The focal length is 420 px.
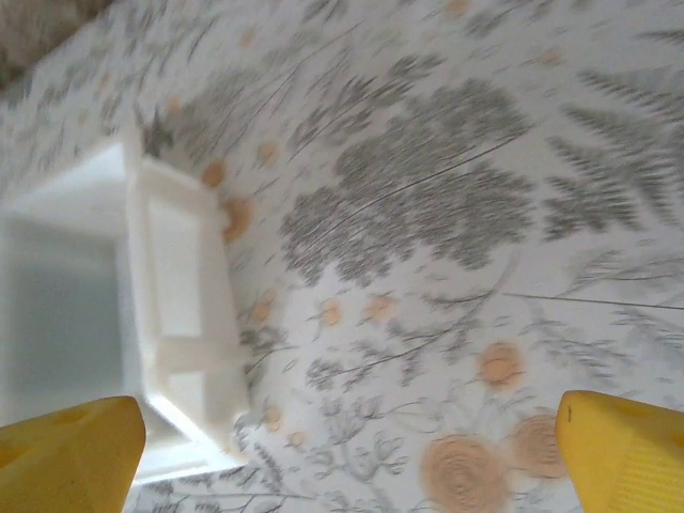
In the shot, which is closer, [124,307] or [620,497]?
[620,497]

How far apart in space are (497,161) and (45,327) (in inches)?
10.82

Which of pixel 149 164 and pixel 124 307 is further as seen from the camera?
pixel 124 307

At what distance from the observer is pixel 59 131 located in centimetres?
38.0

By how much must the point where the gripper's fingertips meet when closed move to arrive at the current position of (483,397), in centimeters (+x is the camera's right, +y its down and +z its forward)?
(6.5, 3.2, 10.6)

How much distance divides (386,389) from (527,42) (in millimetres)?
202

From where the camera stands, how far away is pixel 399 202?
236 mm

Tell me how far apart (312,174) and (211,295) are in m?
0.096

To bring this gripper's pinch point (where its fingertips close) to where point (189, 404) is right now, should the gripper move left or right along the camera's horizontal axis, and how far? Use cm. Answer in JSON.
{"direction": "left", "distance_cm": 7.4}

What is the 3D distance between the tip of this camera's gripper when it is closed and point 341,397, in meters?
0.140

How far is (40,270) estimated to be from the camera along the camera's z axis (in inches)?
10.10

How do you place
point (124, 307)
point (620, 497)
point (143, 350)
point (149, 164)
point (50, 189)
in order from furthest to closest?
point (124, 307)
point (50, 189)
point (149, 164)
point (143, 350)
point (620, 497)

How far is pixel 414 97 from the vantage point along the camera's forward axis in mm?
245

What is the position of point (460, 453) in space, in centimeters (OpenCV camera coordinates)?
(5.5, 9.5, 19.8)

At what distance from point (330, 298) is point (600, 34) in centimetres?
19.7

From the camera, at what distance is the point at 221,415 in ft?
0.716

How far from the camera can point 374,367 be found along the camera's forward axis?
223 millimetres

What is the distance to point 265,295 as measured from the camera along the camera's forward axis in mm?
258

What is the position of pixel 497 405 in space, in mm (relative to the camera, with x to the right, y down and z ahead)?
(72, 71, 196)

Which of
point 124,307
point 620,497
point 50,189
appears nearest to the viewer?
point 620,497

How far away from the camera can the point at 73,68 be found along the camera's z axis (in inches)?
15.38

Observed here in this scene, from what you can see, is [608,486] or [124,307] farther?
[124,307]

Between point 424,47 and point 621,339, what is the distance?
0.190m

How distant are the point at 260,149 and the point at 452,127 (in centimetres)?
12.8

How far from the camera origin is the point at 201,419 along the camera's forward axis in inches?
7.97

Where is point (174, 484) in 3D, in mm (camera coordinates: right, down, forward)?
(-106, 143, 258)

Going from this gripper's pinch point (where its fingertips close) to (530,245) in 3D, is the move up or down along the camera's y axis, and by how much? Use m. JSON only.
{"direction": "up", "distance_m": 0.041}
